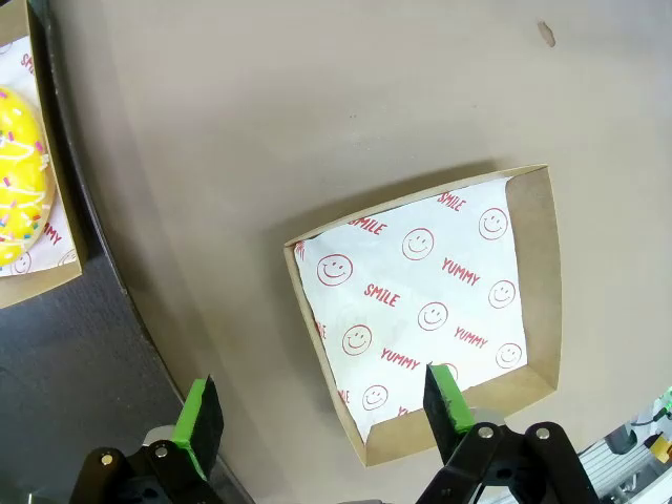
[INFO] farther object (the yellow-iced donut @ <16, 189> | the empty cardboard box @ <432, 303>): empty cardboard box
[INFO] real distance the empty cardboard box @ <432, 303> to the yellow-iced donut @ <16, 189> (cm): 22.0
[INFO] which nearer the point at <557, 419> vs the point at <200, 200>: point at <200, 200>
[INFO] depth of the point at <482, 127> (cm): 18.4
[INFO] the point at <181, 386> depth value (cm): 20.6
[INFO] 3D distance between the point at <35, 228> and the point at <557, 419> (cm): 37.7
